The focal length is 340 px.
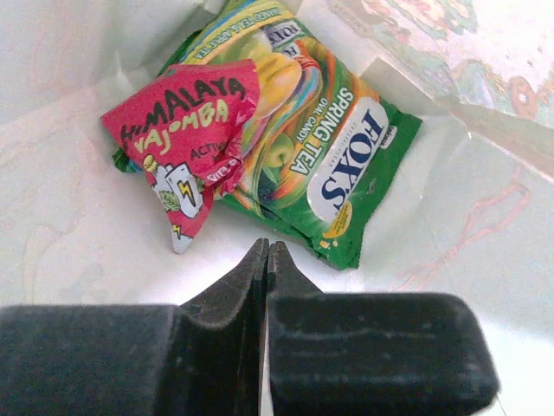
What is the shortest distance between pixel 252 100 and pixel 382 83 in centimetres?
11.4

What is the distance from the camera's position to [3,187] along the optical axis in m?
0.179

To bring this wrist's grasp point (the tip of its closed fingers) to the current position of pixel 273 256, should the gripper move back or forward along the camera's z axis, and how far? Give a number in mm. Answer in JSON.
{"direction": "back", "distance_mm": 31}

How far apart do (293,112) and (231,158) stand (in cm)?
5.7

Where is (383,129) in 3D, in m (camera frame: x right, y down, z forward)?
(0.071, -0.054, 0.242)

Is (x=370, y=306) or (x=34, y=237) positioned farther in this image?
(x=34, y=237)

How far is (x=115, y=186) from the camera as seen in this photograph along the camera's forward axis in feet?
0.674

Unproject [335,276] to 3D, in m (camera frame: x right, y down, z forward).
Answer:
(0.038, 0.051, 0.249)

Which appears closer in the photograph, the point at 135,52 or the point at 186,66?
the point at 186,66

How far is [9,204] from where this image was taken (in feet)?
0.582

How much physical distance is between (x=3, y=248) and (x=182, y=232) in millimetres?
88

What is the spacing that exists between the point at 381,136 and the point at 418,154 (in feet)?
0.101

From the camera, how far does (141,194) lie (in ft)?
0.693

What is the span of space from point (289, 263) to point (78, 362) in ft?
0.272

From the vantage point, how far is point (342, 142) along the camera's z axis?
0.221 metres

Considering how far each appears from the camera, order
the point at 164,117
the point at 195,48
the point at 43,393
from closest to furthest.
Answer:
1. the point at 43,393
2. the point at 164,117
3. the point at 195,48

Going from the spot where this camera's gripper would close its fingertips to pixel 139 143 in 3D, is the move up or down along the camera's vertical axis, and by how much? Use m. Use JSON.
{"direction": "up", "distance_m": 0.049}

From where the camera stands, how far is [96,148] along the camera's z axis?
208 mm

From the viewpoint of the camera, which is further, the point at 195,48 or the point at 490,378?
the point at 195,48

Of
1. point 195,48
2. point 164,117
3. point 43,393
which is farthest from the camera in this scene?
point 195,48

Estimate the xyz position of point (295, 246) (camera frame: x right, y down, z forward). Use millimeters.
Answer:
(9, 30, 247)

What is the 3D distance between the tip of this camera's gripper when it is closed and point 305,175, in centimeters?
7.0

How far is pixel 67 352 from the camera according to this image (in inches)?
1.23

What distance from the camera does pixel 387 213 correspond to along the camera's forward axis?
0.246 meters

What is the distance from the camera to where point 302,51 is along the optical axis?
221 millimetres

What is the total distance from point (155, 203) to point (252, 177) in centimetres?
6.6

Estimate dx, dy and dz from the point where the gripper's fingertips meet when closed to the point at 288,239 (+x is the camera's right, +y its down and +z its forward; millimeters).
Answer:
(7, 8, 97)
